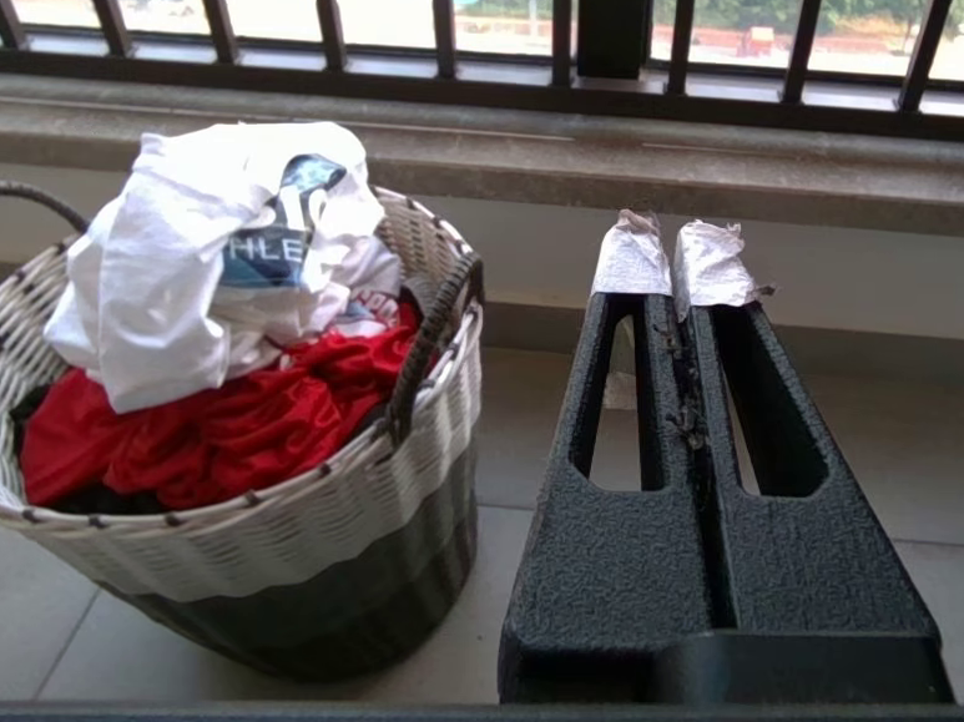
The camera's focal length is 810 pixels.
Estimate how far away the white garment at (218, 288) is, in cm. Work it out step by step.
True size ~ 15.5 cm
Edges: (169, 137), (246, 372)
Size in the image = sqrt((246 - 169)**2 + (372 - 137)**2) = 247 px
Distance from the camera = focal length * true size / size in the image = 810 * 15.5 / 247 = 50.8 cm
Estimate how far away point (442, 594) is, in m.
0.729
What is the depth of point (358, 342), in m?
0.576
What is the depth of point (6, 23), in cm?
91.2
